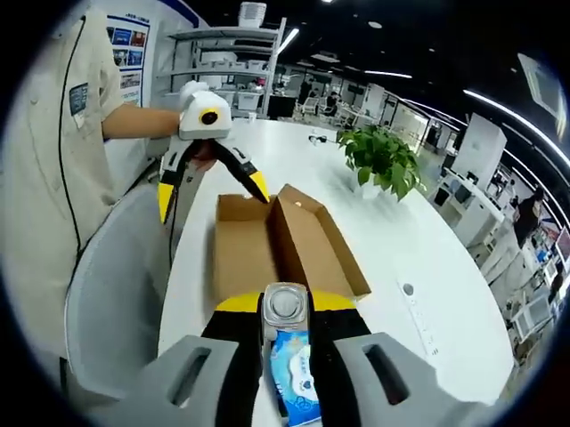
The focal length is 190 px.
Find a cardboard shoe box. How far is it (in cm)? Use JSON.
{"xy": [288, 239], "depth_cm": 39.3}
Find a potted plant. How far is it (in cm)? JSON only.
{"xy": [378, 156], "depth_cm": 58.4}
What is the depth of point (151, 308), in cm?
28.2
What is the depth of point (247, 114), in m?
1.991
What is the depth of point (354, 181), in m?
0.759
